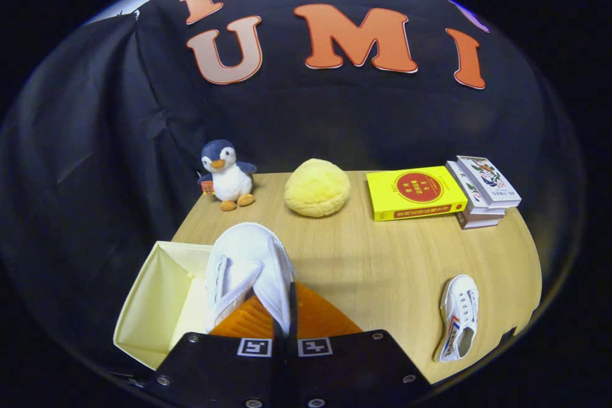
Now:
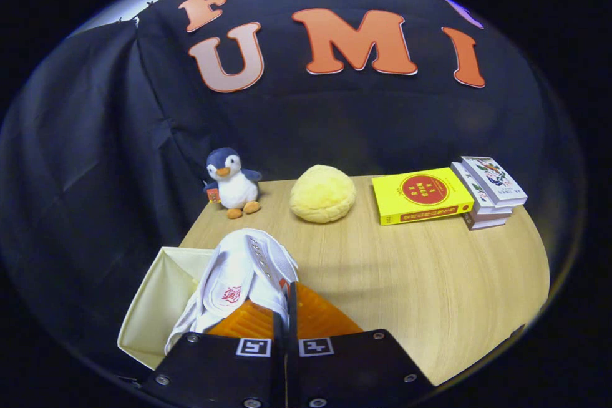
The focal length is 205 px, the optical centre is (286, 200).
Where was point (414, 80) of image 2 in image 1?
[414, 78]
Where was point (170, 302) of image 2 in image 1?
[165, 298]
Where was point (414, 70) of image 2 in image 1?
[414, 69]
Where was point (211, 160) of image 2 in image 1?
[206, 151]
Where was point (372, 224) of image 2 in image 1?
[366, 220]
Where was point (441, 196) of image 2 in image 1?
[435, 194]
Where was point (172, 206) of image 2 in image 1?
[166, 198]
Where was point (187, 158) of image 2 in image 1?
[181, 149]
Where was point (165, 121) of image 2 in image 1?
[160, 112]
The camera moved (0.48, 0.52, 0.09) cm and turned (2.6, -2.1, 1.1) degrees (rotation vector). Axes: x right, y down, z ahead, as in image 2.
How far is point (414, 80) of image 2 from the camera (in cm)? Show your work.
In image 1: (414, 78)
Lens distortion: too large to triangulate
Estimated depth ≈ 44.5 cm
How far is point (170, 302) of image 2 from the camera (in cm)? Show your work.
In image 1: (165, 298)
Lens distortion: too large to triangulate
Estimated depth ≈ 31.5 cm
